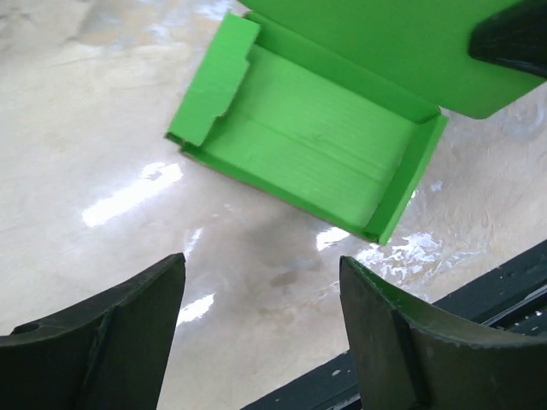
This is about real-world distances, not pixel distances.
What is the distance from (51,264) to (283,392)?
0.18 meters

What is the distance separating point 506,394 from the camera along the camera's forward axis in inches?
1.82

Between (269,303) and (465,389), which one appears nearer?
(465,389)

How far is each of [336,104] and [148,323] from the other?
16.2 cm

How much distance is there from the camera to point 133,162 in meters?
0.22

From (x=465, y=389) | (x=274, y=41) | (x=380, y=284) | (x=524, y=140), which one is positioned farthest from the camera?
(x=524, y=140)

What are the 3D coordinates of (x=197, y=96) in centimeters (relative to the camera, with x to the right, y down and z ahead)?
(-4.5, -6.1, 18.2)

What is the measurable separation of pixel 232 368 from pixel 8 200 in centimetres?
18.6

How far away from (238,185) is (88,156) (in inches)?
3.92

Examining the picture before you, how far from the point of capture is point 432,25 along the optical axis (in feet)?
0.45

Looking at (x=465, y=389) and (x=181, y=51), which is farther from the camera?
(x=181, y=51)

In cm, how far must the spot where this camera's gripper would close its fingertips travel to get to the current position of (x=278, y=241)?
7.5

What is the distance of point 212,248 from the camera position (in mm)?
222

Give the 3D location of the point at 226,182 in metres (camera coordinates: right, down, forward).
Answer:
(-0.034, -0.017, 0.219)

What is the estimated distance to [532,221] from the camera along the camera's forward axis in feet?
0.74

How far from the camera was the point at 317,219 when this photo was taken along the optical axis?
8.76 inches

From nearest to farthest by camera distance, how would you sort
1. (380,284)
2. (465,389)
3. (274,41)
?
(465,389) < (380,284) < (274,41)

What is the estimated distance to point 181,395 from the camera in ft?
0.75

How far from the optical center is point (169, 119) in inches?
8.46

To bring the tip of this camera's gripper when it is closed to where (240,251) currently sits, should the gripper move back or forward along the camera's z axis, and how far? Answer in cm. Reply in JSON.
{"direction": "forward", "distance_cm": 7.5}

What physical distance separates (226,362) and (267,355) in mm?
29

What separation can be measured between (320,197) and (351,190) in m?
0.02

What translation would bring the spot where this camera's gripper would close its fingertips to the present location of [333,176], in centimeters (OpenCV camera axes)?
(4.2, -4.4, 5.8)

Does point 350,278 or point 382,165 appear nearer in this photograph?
point 350,278

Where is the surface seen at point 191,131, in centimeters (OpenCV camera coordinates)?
(-4.8, -4.2, 18.2)

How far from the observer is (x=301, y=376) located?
23.1cm

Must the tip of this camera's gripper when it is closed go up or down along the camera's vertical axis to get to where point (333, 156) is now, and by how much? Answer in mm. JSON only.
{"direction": "up", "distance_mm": 56}
